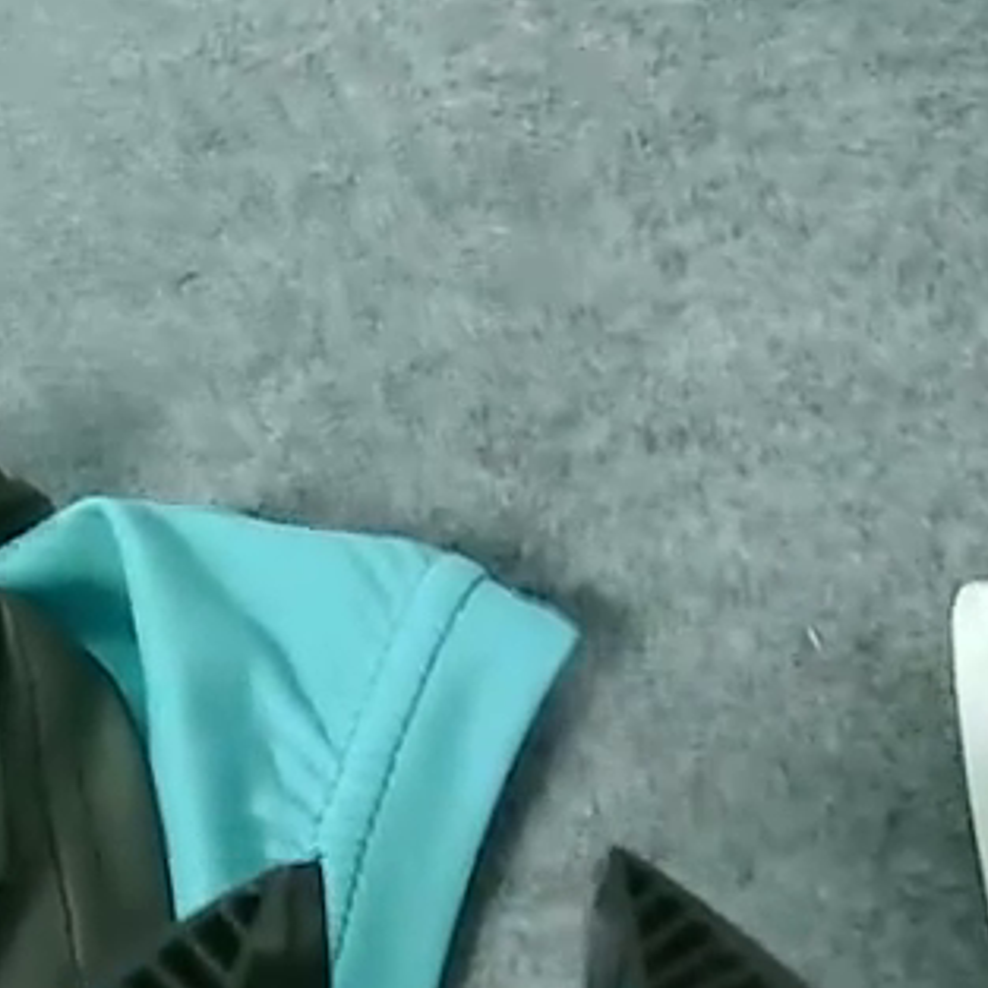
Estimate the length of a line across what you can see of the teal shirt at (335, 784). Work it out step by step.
Actual size ≈ 6.5 cm
Opposite edges: (172, 864), (556, 678)
Apparent size = √((556 - 172)² + (864 - 678)²) = 427 px
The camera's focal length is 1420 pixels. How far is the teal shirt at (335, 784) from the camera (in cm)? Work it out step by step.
Depth = focal length × actual size / apparent size = 1420 × 6.5 / 427 = 21.6 cm
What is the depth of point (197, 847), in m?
0.21
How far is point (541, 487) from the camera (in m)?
0.26
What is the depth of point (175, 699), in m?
0.21
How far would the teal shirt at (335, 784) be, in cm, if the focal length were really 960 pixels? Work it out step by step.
Depth = focal length × actual size / apparent size = 960 × 6.5 / 427 = 14.6 cm
